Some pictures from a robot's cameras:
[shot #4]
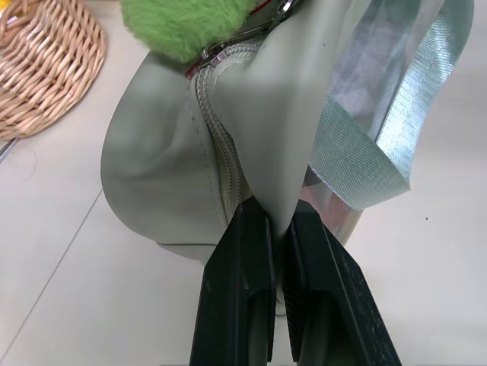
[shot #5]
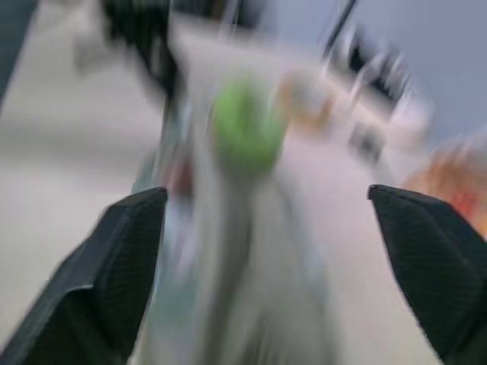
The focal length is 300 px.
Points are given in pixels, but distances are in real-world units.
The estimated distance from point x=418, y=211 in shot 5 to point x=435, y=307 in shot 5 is 2 cm.
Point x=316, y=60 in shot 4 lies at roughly 7 cm from the camera.
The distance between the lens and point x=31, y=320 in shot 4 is 24 cm.
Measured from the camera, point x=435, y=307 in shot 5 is 7 cm away.
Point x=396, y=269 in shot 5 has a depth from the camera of 9 cm.
